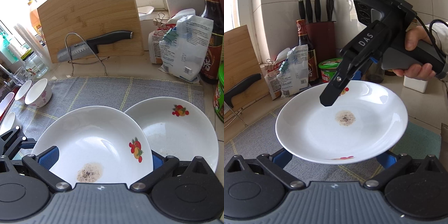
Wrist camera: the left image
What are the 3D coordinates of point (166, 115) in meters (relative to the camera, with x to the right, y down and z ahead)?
(0.097, 0.006, 0.220)

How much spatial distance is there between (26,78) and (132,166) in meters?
0.707

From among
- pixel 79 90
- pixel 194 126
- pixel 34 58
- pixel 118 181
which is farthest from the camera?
pixel 34 58

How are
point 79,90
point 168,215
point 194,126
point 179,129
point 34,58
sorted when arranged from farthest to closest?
1. point 34,58
2. point 79,90
3. point 179,129
4. point 194,126
5. point 168,215

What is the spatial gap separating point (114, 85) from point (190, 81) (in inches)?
7.34

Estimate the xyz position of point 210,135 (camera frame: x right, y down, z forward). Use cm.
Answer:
(14.7, 3.2, 15.1)

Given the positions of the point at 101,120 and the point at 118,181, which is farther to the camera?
the point at 101,120

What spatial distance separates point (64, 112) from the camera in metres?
0.344

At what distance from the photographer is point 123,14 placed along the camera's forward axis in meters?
0.241

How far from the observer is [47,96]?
386 mm

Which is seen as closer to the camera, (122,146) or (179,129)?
(122,146)

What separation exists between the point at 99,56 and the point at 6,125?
41.8 centimetres

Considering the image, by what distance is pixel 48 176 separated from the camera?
0.195 ft

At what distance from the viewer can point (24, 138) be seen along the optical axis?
0.171 meters

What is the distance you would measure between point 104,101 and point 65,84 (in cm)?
19.0

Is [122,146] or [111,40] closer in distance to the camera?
[122,146]

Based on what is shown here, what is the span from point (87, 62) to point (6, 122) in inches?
15.37

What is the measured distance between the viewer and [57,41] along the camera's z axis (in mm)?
369

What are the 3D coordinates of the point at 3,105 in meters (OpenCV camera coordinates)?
(-0.732, -0.054, 0.665)

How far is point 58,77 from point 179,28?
0.444 meters

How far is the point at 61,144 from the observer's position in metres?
0.164

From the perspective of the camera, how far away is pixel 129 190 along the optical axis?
0.054 meters

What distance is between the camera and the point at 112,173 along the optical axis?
12.6 cm
